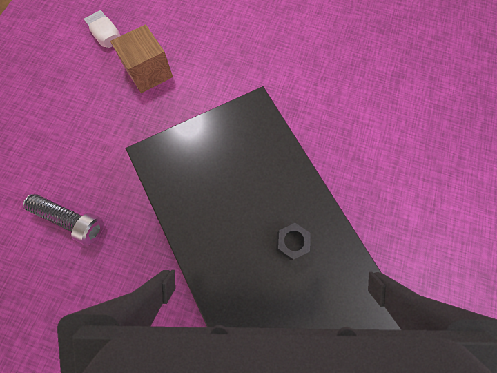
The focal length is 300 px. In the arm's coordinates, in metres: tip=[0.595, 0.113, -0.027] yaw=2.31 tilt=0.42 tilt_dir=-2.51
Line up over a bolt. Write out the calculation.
Bolt: at (65, 218)
Where the gripper would land: (263, 279)
Error right in the image ≈ -0.159 m
Error up in the image ≈ 0.047 m
Image right, in the arm's axes = (cos(yaw), sin(yaw)) = (cos(2.31), sin(2.31)) = (-0.674, 0.739)
Image up, in the arm's axes = (-sin(yaw), cos(yaw)) = (-0.739, -0.674)
Move = error right × image right + error up × image up = -0.159 × (-0.674, 0.739) + 0.047 × (-0.739, -0.674) = (0.072, -0.149) m
Target = tip + move = (0.595, 0.113) + (0.072, -0.149) = (0.667, -0.036) m
Distance to move = √(0.072² + (-0.149)²) = 0.165 m
Already lined up (within 0.02 m)? 0.165 ≥ 0.02, so no
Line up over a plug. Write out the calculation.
Plug: at (102, 28)
Where the gripper would land: (263, 279)
Error right in the image ≈ -0.159 m
Error up in the image ≈ 0.245 m
Image right, in the arm's axes = (cos(yaw), sin(yaw)) = (cos(2.31), sin(2.31)) = (-0.674, 0.739)
Image up, in the arm's axes = (-sin(yaw), cos(yaw)) = (-0.739, -0.674)
Move = error right × image right + error up × image up = -0.159 × (-0.674, 0.739) + 0.245 × (-0.739, -0.674) = (-0.074, -0.283) m
Target = tip + move = (0.595, 0.113) + (-0.074, -0.283) = (0.521, -0.170) m
Distance to move = √((-0.074)² + (-0.283)²) = 0.293 m
Already lined up (within 0.02 m)? 0.293 ≥ 0.02, so no
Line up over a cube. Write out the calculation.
Cube: at (143, 58)
Where the gripper would land: (263, 279)
Error right in the image ≈ -0.104 m
Error up in the image ≈ 0.193 m
Image right, in the arm's axes = (cos(yaw), sin(yaw)) = (cos(2.31), sin(2.31)) = (-0.674, 0.739)
Image up, in the arm's axes = (-sin(yaw), cos(yaw)) = (-0.739, -0.674)
Move = error right × image right + error up × image up = -0.104 × (-0.674, 0.739) + 0.193 × (-0.739, -0.674) = (-0.073, -0.207) m
Target = tip + move = (0.595, 0.113) + (-0.073, -0.207) = (0.522, -0.094) m
Distance to move = √((-0.073)² + (-0.207)²) = 0.219 m
Already lined up (within 0.02 m)? 0.219 ≥ 0.02, so no
